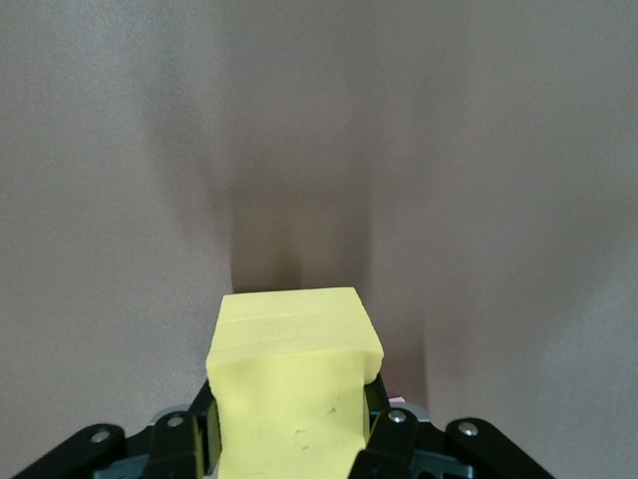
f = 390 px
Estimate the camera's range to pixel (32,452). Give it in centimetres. Looks like 19.9 cm.
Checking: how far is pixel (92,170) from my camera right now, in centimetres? The depth is 16.7 cm.
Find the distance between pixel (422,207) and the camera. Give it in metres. Looks like 0.198 m.
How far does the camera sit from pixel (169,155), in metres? I'd say 0.170 m.
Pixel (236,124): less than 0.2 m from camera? Yep
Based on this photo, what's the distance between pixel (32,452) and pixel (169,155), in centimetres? Around 17.2 cm, point to point.
